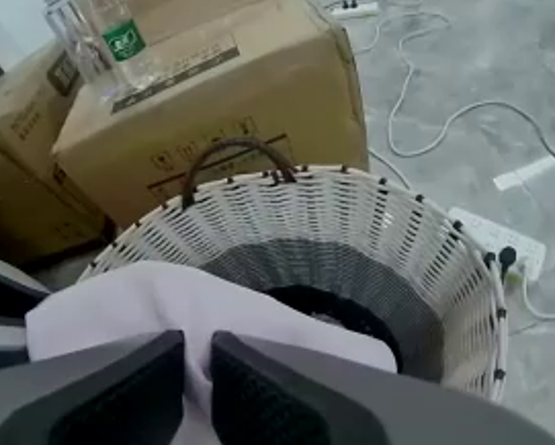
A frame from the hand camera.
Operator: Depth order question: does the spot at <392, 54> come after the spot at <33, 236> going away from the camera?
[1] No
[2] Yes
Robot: 2
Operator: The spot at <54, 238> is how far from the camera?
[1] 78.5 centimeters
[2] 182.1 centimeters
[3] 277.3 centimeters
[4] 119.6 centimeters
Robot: 1
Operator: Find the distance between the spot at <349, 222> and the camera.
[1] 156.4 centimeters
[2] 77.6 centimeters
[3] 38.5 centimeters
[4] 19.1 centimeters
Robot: 3
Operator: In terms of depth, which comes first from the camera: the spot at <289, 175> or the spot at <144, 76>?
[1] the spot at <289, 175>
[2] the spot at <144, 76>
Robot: 1
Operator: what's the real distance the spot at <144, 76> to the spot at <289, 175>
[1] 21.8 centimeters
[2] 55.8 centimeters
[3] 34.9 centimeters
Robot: 3
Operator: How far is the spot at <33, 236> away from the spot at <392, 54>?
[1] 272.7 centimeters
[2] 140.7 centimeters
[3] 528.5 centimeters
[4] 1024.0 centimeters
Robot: 2
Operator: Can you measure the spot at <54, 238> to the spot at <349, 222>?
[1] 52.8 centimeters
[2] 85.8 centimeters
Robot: 2
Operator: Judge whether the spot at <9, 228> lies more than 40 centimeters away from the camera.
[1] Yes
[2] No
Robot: 1
